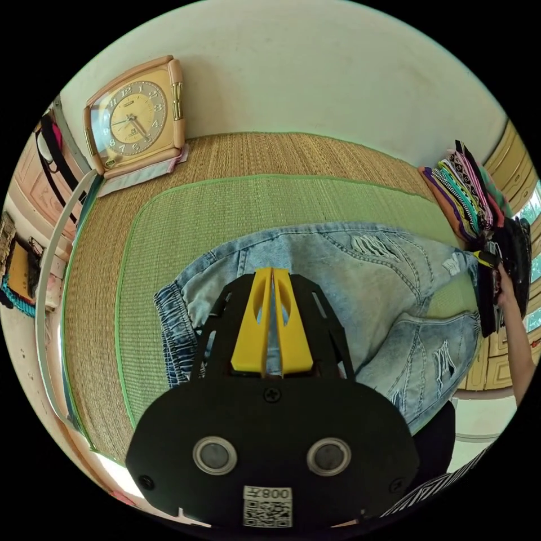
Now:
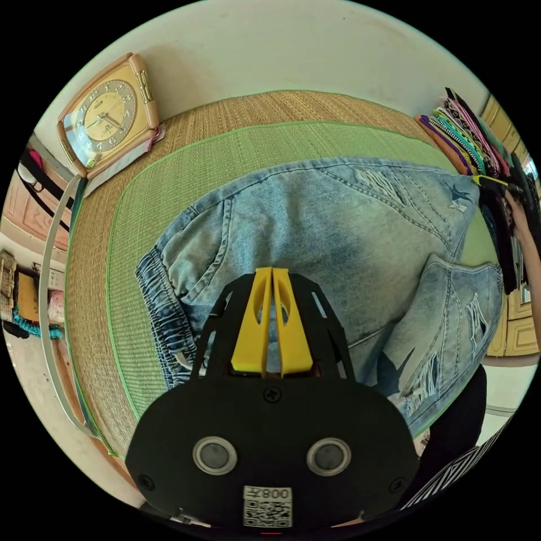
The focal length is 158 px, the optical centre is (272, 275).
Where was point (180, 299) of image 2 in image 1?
[195, 331]
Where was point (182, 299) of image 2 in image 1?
[197, 331]
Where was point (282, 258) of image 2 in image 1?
hidden
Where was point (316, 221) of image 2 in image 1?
hidden
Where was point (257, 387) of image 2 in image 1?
on the gripper
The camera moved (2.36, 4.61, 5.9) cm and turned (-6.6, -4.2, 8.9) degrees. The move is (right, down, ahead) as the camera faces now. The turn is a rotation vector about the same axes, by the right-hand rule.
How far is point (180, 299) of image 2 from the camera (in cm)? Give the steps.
Match in image 1: (195, 331)
Lens distortion: too large to triangulate
Depth by eye: about 17.0 cm
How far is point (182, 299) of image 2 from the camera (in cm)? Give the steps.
Match in image 1: (197, 331)
Lens distortion: too large to triangulate
Depth by eye: about 17.0 cm
